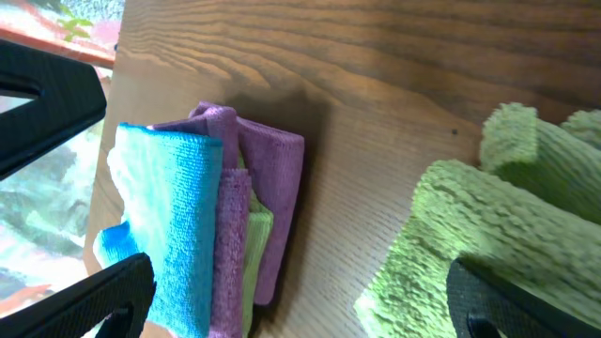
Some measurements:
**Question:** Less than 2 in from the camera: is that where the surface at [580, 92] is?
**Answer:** nope

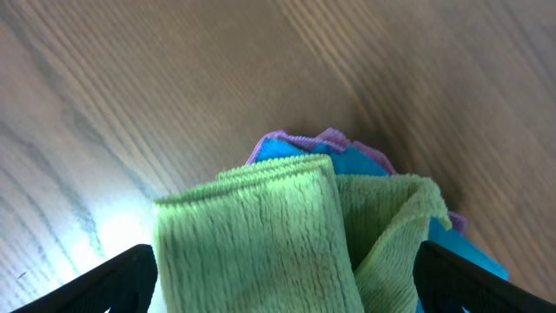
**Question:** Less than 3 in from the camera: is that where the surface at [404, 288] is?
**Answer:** nope

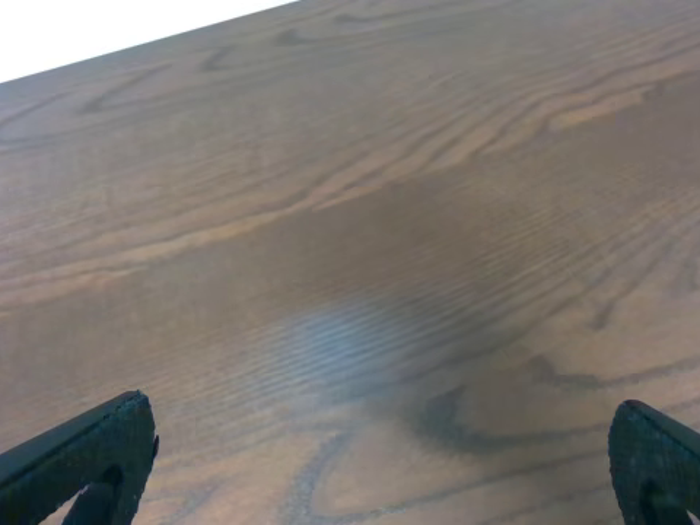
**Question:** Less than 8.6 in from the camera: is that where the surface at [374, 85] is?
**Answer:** nope

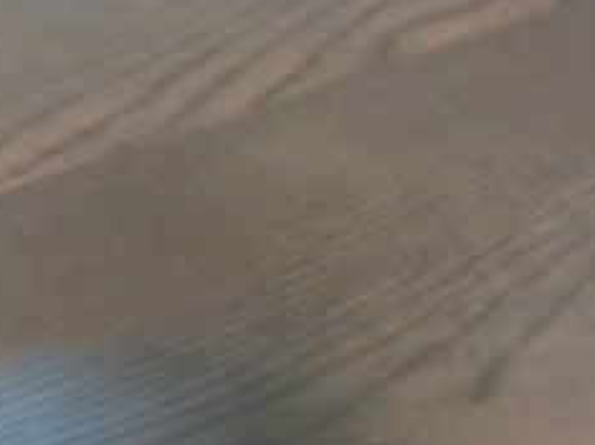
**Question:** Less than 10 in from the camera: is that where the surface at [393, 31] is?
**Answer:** nope

